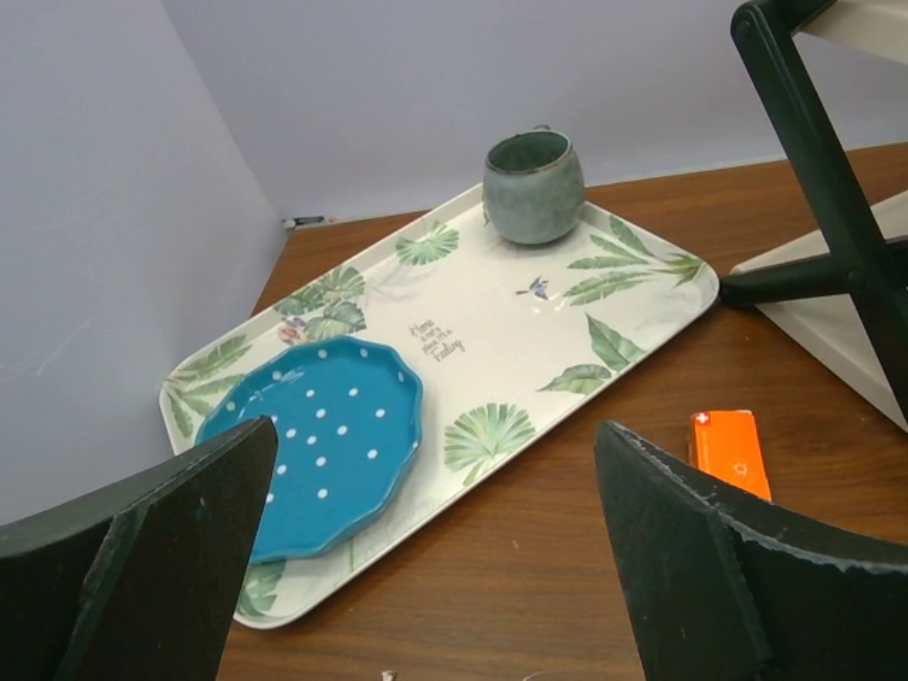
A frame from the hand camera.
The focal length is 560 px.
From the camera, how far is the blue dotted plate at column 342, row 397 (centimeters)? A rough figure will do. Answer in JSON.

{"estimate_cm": 45}

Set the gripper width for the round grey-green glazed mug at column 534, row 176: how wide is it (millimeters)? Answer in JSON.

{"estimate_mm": 92}

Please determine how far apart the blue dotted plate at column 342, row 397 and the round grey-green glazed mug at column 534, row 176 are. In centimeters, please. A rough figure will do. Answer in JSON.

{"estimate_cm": 25}

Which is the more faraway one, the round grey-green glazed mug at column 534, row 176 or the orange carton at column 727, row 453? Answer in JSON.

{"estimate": "round grey-green glazed mug"}

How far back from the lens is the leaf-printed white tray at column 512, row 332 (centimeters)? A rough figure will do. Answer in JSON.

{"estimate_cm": 47}

